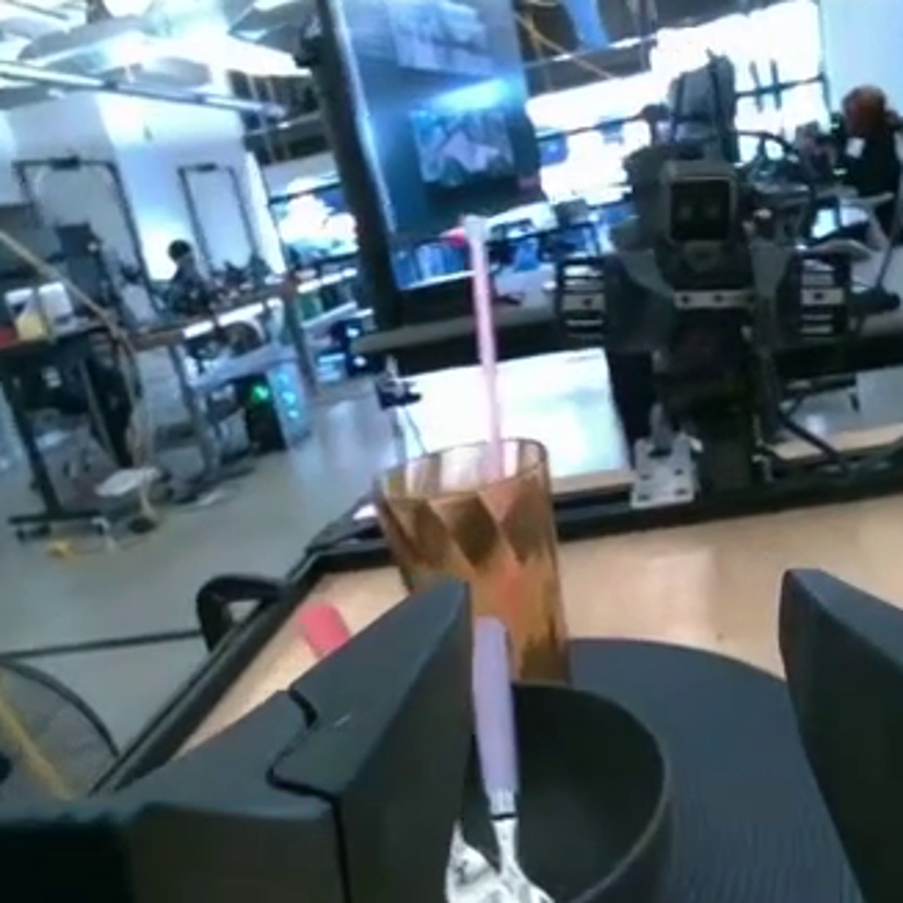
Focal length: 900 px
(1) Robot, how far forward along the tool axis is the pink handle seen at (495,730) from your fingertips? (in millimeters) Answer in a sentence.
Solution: The along-axis distance from the fingertips to the pink handle seen at (495,730) works out to 204 mm.
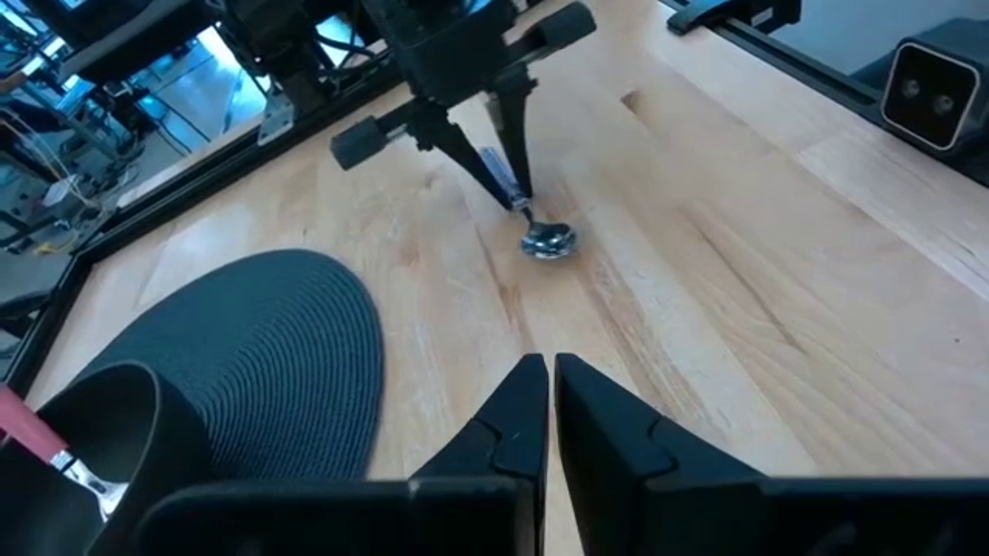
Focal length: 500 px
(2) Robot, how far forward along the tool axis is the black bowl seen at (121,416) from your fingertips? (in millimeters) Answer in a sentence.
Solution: The along-axis distance from the fingertips to the black bowl seen at (121,416) works out to 163 mm.
